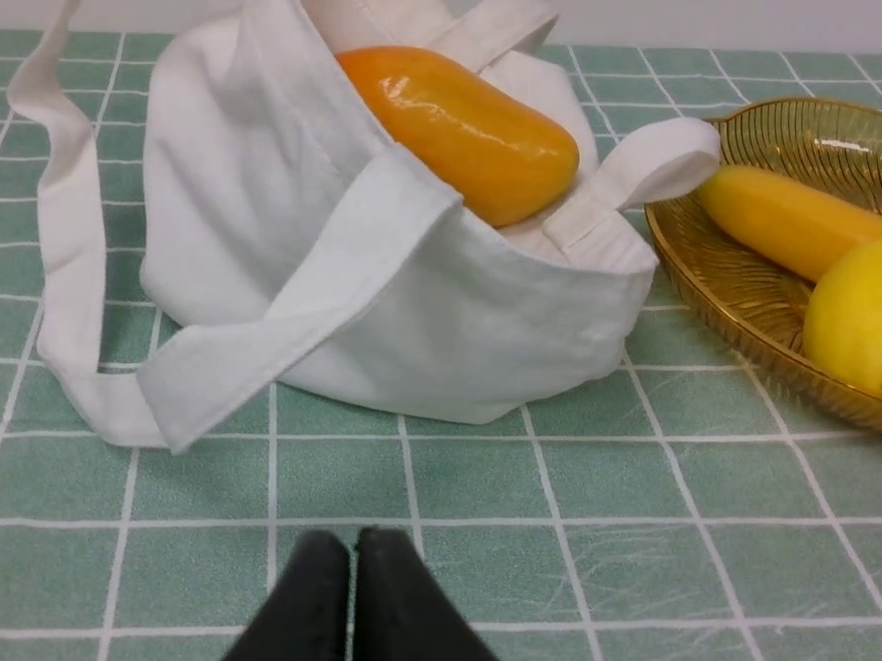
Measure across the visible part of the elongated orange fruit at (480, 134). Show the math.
Real span ~ 9.0 cm
Edges: (384, 46), (552, 201)
Span in the image = sqrt((552 - 384)**2 + (201 - 46)**2) = 229 px
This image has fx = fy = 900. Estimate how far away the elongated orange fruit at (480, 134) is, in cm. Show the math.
Depth = focal length * real span / span in the image = 900 * 9.0 / 229 = 35.4 cm
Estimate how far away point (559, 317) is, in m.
0.262
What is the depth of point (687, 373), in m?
0.356
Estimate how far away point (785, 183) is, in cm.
40.5
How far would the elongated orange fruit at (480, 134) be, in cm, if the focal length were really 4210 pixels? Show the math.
Depth = focal length * real span / span in the image = 4210 * 9.0 / 229 = 165.5 cm
